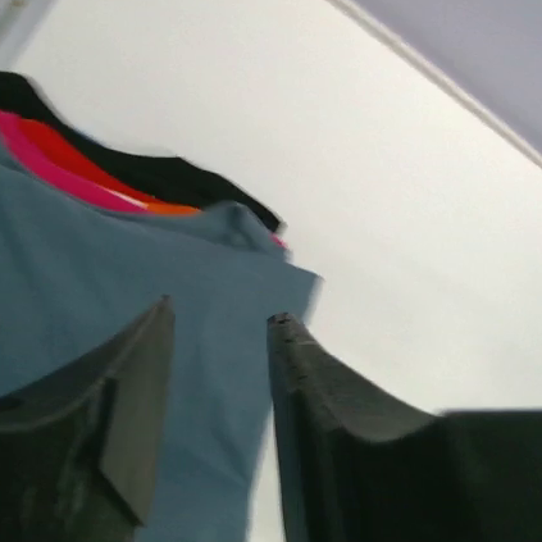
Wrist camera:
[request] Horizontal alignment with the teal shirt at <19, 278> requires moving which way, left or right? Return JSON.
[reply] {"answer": "left"}
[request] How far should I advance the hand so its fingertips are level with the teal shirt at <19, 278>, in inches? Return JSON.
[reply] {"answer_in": 2.6}
